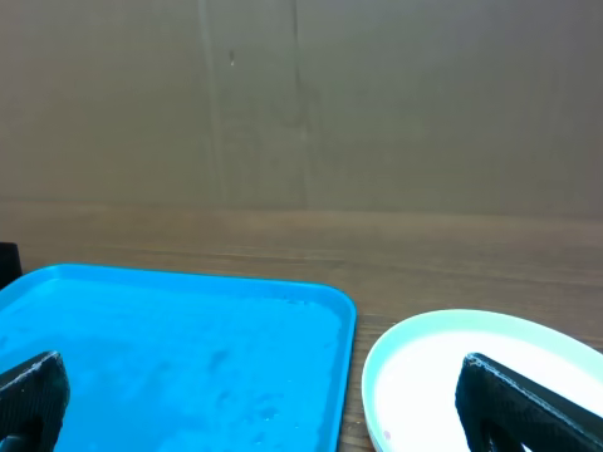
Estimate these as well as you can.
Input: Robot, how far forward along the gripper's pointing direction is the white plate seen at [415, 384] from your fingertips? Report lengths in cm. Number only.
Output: 16
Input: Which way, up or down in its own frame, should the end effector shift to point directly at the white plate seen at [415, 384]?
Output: down
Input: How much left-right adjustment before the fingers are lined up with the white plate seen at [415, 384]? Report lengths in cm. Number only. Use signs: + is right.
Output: 12
